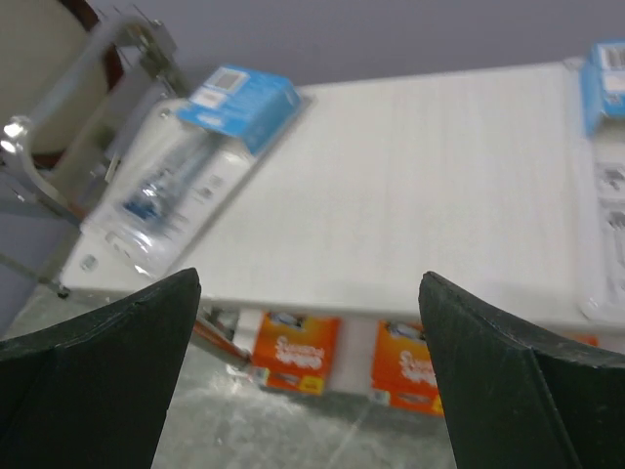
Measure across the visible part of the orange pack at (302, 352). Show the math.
True span ≈ 10.3 cm
Edge pixels: (255, 344), (332, 357)
Apparent span = √((332 − 255)² + (357 − 344)²) = 78 px
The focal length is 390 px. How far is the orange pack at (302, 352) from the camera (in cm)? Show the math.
Depth = focal length × true span / apparent span = 390 × 10.3 / 78 = 51.5 cm
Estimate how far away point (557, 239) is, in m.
0.208
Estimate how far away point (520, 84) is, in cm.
27.4
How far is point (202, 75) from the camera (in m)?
0.583
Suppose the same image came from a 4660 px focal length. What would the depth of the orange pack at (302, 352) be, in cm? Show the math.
Depth = focal length × true span / apparent span = 4660 × 10.3 / 78 = 615.4 cm
